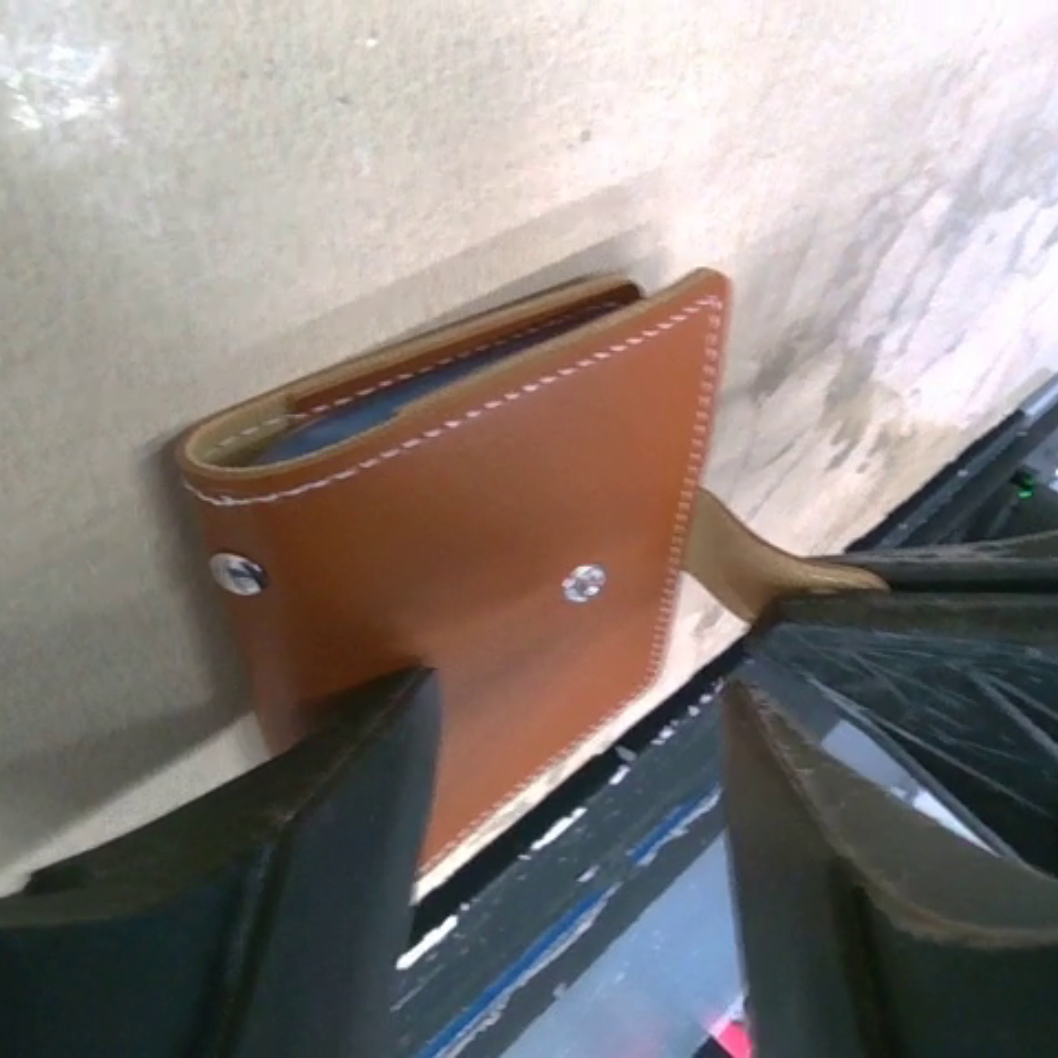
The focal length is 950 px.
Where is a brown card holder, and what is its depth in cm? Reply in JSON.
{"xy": [457, 541], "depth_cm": 12.9}
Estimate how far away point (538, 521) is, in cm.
14.0
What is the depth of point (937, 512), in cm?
37.9
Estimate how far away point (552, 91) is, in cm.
12.0
